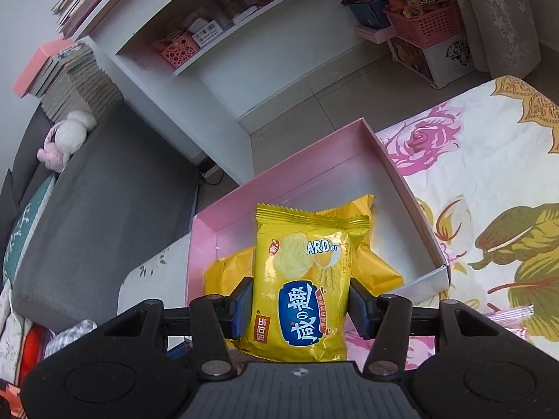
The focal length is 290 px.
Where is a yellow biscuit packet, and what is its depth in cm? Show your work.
Pixel: (303, 255)
Edges: (253, 279), (348, 291)
Apparent size = √((348 - 253)² + (291 - 279)²) = 96 px
Real size ≈ 4.6 cm
Distance = focal length × real size / apparent size = 290 × 4.6 / 96 = 13.9 cm
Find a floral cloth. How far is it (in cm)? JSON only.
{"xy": [506, 177], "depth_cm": 22.0}
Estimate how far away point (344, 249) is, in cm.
13.6
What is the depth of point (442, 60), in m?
0.711
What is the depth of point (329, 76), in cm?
108.4
